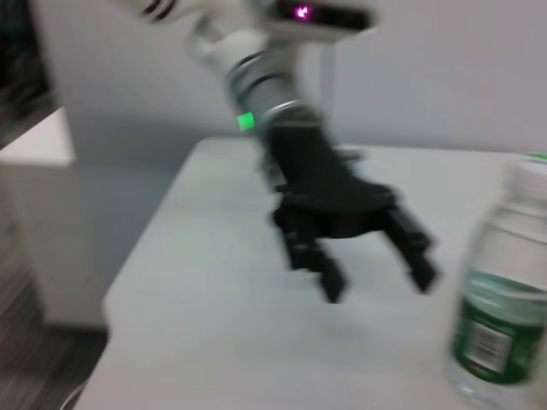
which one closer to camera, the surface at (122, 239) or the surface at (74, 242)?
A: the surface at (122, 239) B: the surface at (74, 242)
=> A
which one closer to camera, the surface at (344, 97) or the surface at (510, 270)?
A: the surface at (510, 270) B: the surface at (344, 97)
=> A
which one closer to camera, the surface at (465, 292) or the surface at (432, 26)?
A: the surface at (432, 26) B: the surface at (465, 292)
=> B
